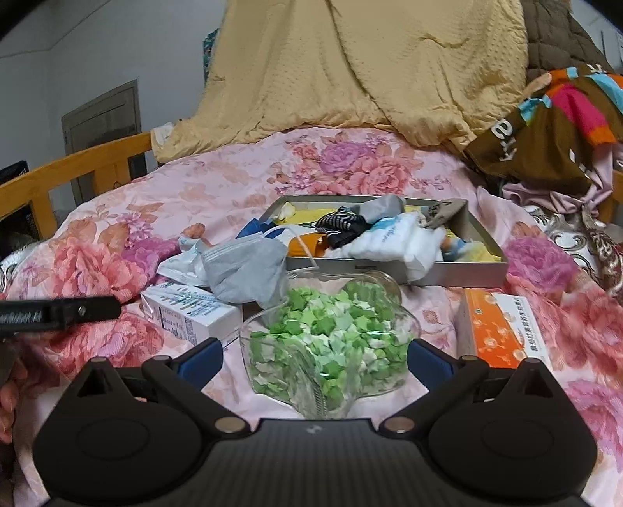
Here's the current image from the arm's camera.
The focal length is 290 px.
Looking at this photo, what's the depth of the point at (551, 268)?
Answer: 0.296 m.
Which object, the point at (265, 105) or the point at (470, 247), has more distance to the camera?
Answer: The point at (265, 105).
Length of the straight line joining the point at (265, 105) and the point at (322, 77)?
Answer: 0.206 m.
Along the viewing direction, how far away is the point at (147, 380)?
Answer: 0.072 m.
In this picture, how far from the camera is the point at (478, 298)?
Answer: 0.255 m.
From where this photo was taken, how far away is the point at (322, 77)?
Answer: 0.783 m.
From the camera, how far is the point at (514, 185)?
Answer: 0.470 m.
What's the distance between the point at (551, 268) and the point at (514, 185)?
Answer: 0.259 m.
